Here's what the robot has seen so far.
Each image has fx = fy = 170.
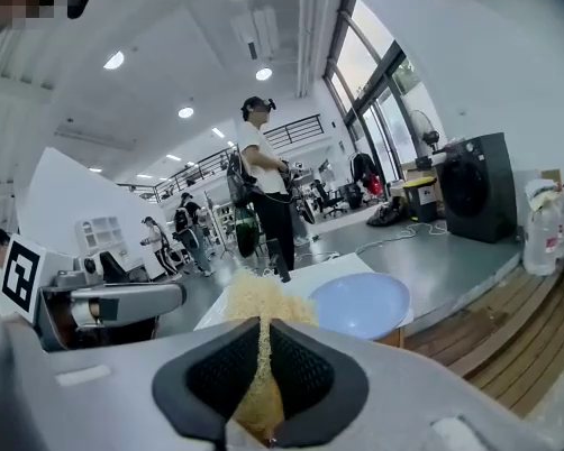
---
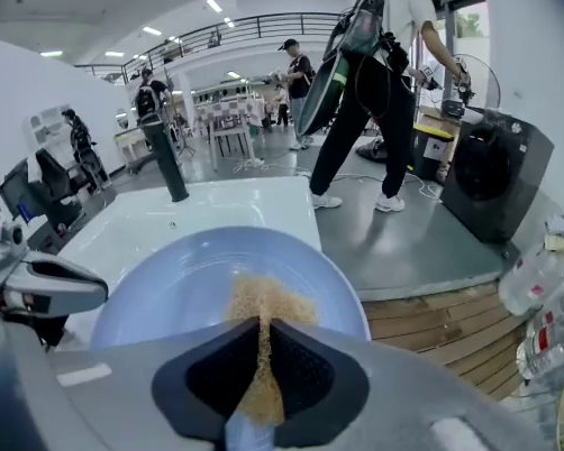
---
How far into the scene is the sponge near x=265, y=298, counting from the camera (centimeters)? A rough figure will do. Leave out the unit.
11

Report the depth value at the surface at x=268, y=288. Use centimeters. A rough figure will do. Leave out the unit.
12

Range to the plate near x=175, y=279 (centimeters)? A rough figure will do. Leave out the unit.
18

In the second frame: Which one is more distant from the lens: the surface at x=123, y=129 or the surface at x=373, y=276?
surface at x=123, y=129

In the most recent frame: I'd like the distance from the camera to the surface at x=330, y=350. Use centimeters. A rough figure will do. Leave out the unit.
6

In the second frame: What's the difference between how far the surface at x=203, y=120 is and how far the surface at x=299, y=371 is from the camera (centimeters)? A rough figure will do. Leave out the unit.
144

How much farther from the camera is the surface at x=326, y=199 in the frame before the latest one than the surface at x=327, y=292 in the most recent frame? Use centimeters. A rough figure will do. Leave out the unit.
441

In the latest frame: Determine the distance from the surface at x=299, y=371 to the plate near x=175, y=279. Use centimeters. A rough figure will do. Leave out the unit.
18

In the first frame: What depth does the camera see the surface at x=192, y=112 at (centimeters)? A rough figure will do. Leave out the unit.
478

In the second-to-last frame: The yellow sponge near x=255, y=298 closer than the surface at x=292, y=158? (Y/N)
Y.

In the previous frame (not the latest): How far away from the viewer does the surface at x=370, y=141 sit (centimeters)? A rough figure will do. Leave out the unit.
379

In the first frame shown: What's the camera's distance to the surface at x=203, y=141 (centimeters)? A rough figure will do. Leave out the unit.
570

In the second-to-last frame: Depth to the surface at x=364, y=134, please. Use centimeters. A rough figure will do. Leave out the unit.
390

